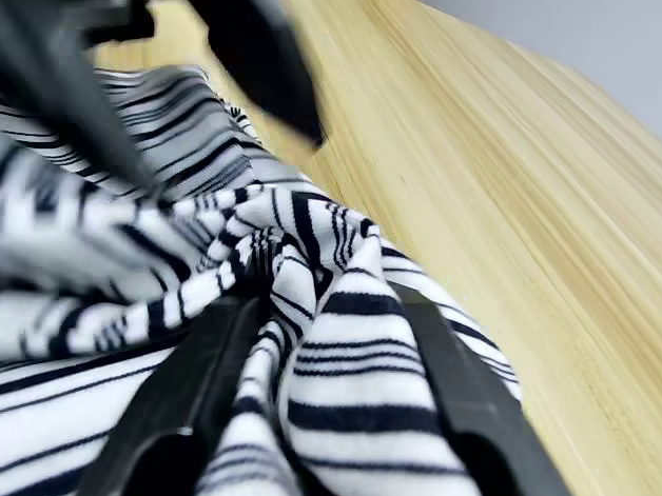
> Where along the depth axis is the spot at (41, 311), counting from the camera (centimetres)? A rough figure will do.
8 centimetres
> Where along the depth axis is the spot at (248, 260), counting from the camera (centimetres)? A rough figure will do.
9 centimetres
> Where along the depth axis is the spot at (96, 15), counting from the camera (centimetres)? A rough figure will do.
10 centimetres
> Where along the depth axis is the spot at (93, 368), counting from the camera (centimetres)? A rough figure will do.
8 centimetres
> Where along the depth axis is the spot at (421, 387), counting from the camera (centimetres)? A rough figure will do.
5 centimetres
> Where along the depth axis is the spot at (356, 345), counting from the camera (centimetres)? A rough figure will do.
6 centimetres
